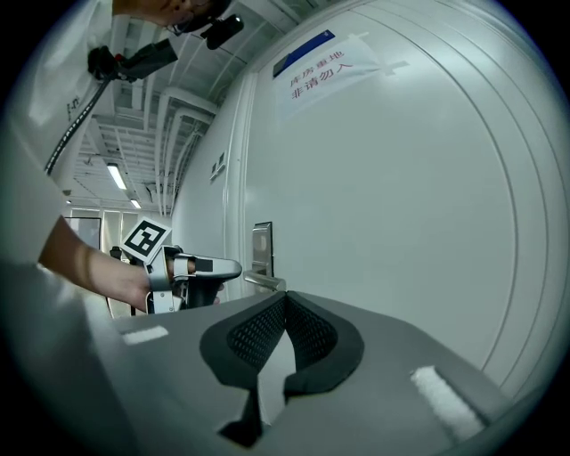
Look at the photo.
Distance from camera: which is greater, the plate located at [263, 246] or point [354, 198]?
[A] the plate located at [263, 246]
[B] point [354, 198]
A
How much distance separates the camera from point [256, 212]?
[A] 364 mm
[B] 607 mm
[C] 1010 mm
A
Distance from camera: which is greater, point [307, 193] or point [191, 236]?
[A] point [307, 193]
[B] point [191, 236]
B
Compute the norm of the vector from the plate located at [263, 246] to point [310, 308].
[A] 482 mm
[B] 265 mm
B
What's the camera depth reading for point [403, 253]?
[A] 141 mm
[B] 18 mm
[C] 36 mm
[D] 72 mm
A
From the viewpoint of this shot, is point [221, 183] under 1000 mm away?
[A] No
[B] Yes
B
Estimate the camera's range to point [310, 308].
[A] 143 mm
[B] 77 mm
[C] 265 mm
B
